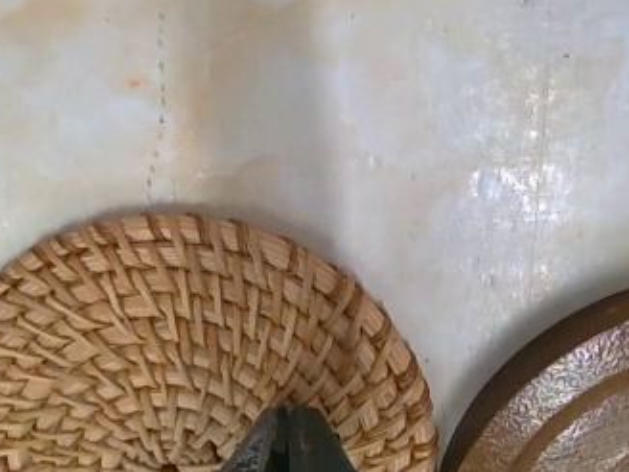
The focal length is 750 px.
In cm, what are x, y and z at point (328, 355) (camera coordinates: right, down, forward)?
(0.3, 2.3, 14.3)

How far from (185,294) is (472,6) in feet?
0.235

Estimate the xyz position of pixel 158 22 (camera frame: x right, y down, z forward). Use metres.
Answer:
(-0.027, -0.036, 0.131)

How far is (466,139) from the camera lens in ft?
0.447

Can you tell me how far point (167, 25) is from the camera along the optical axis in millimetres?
131

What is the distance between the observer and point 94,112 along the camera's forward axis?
5.34 inches

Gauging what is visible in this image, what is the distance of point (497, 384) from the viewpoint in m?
0.148

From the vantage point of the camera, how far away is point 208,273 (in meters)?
0.140

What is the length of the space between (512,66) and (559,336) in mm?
51

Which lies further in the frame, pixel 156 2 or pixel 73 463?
pixel 73 463

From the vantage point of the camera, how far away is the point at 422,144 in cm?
13.6

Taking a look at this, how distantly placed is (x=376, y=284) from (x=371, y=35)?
0.045 metres

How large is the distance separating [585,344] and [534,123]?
42mm

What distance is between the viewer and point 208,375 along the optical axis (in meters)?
0.145

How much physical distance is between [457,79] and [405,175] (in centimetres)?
1.9

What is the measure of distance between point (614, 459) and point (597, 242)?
0.145 feet

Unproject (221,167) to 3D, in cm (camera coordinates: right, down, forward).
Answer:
(-1.7, -1.2, 13.8)

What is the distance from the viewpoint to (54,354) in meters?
0.144

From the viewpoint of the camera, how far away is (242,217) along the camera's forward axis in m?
0.141
